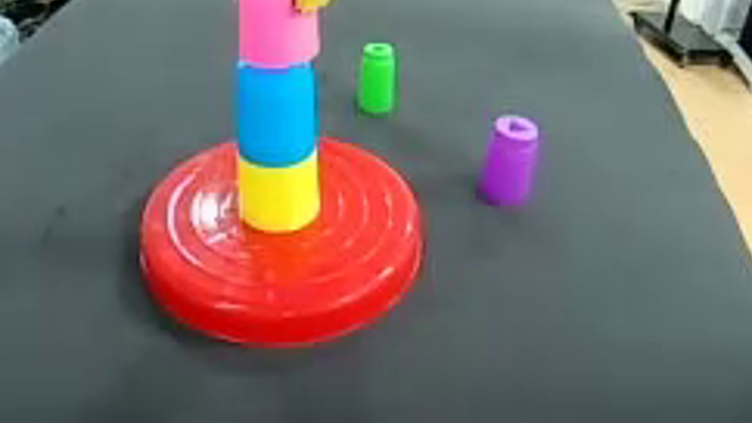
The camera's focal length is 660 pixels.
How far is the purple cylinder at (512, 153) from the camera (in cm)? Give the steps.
True span ≈ 6.2 cm
Endpoints: (501, 203), (521, 115)
Span in pixels = √((521 − 501)² + (203 − 115)²) = 90 px
Distance = focal length × true span / span in pixels = 660 × 6.2 / 90 = 45.5 cm
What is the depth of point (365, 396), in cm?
32.8
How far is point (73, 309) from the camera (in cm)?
36.1
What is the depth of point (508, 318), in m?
0.368
